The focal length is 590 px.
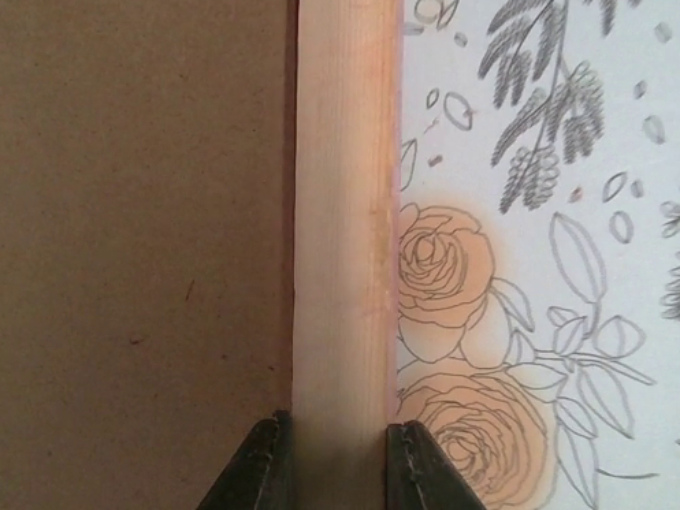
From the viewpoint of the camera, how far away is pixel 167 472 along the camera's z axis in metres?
0.110

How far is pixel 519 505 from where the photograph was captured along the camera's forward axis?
0.430ft

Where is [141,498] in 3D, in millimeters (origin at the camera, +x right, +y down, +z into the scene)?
(-37, 45, 111)

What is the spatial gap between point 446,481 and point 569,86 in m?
0.090

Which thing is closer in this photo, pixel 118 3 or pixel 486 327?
pixel 118 3

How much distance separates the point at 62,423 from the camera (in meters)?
0.112

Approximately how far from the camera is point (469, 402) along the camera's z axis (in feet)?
0.430

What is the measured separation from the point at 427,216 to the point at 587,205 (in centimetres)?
3.4

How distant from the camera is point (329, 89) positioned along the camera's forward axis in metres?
0.092

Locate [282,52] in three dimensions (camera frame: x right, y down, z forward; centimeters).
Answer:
(-1.0, -3.6, 10.4)

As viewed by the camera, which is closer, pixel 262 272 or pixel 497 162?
pixel 262 272

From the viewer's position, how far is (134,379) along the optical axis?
0.360 feet

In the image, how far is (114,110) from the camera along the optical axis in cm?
10.9

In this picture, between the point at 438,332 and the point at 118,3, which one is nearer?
the point at 118,3

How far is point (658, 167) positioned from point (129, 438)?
119 mm

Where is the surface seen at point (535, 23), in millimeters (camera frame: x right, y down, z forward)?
(42, -49, 125)

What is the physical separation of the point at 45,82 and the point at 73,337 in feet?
0.160

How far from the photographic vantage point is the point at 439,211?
12.9 centimetres

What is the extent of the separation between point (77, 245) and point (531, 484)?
10.7 centimetres

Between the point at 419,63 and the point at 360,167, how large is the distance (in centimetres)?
4.8

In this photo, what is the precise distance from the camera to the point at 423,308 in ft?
0.429
